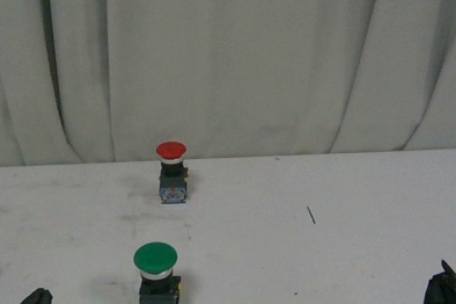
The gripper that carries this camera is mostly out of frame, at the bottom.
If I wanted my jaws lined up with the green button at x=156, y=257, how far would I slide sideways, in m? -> left 0.033 m
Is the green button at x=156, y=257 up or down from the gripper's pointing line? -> down
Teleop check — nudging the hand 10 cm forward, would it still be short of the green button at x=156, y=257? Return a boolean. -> true
